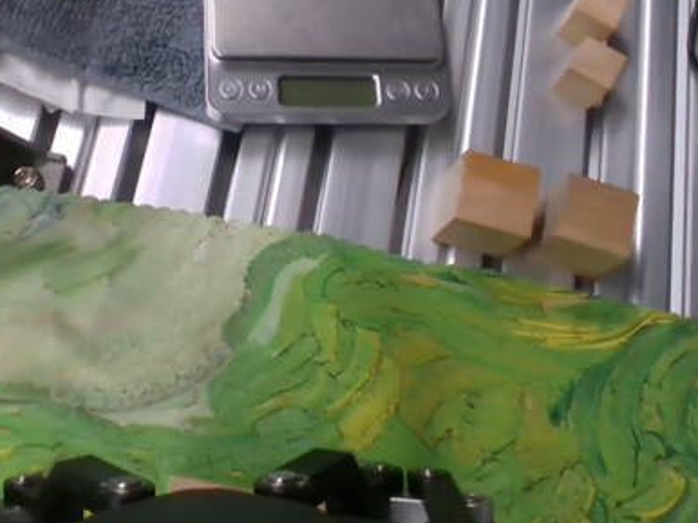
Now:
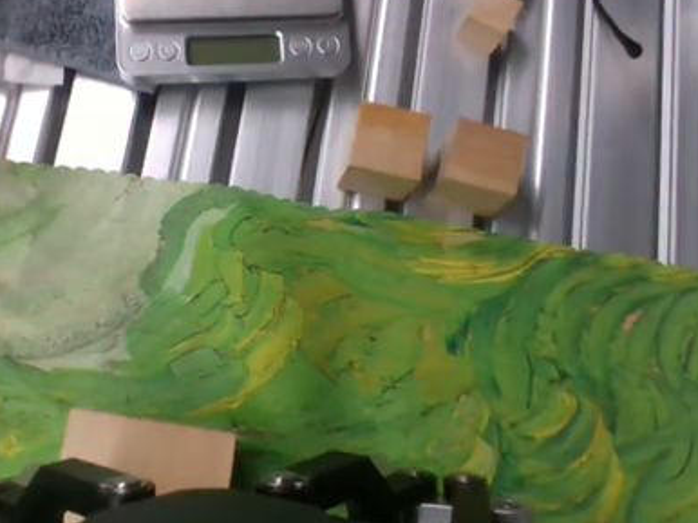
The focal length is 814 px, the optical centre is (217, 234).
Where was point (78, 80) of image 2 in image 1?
[159, 116]
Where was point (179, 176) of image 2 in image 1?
[264, 221]
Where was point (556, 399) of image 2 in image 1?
[662, 477]
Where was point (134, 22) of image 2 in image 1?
[225, 58]
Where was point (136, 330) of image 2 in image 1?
[219, 385]
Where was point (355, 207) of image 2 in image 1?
[450, 262]
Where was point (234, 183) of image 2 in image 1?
[323, 231]
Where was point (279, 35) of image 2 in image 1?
[375, 78]
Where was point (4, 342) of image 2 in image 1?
[77, 393]
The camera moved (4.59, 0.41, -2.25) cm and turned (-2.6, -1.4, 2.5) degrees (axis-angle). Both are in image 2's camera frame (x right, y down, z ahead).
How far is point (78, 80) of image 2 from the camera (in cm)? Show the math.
Same point in image 1: (159, 116)
Lens distortion: small
Without the rotation = (159, 116) rotated by (2.6, 1.4, -2.5) degrees = (173, 80)
Shift in x = 173 - 78 = 95 px
Pixels from centre = 173 - 217 = -44 px
Depth = (focal length * move right - pixels from centre * move ahead) / shift = (814 * 4.59 - (-44) * (-2.25)) / 95 = (3736.26 - 99) / 95 = 3637.26 / 95 = 38.3 cm
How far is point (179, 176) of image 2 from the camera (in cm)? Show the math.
Same point in image 1: (264, 221)
Lens distortion: small
Without the rotation = (264, 221) rotated by (2.6, 1.4, -2.5) degrees = (283, 181)
Shift in x = 283 - 179 = 104 px
Pixels from centre = 283 - 217 = 66 px
Depth = (focal length * move right - pixels from centre * move ahead) / shift = (814 * 4.59 - 66 * (-2.25)) / 104 = (3736.26 - (-148.5)) / 104 = 3884.76 / 104 = 37.4 cm
